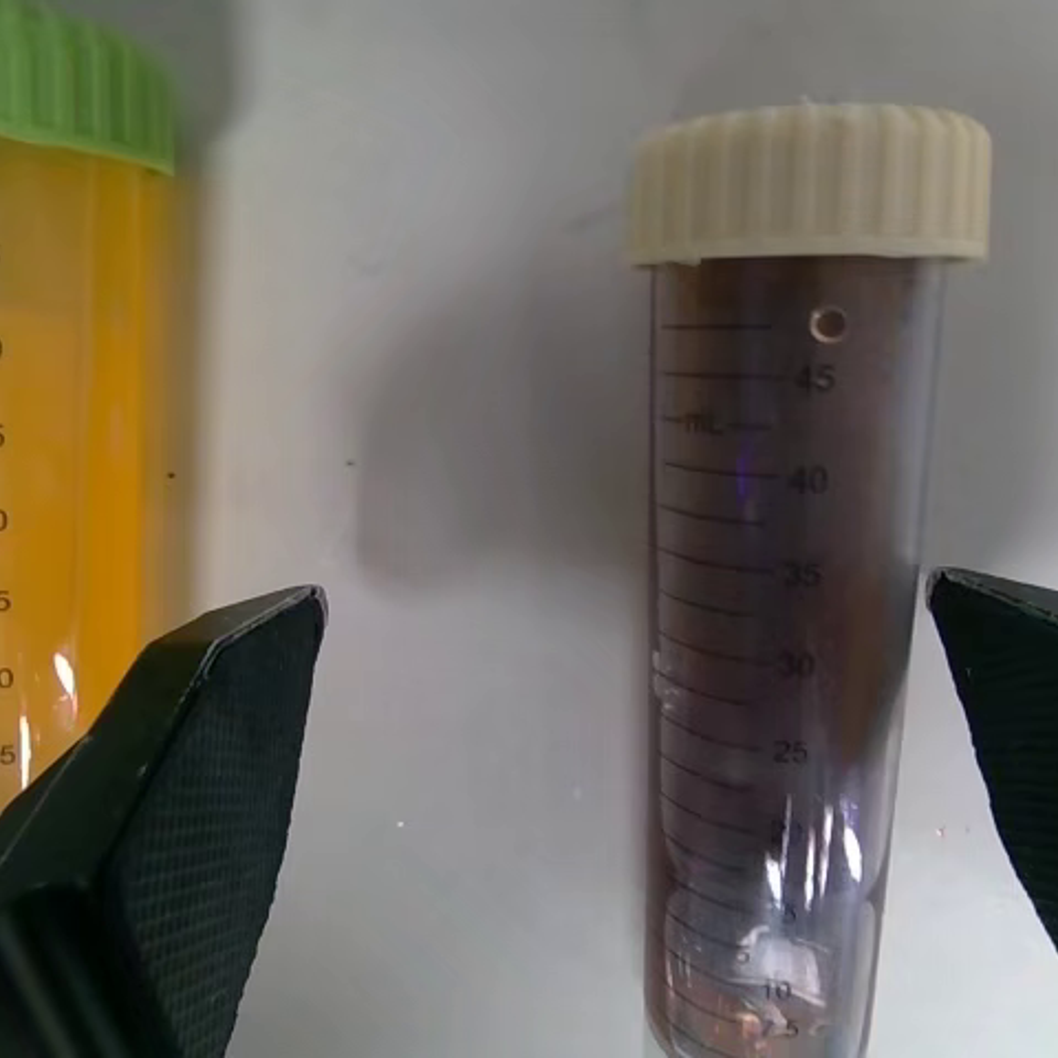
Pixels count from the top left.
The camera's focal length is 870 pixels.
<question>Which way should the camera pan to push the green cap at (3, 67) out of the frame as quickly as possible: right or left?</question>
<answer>Right.</answer>
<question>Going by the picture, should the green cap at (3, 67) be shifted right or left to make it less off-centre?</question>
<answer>Right.</answer>
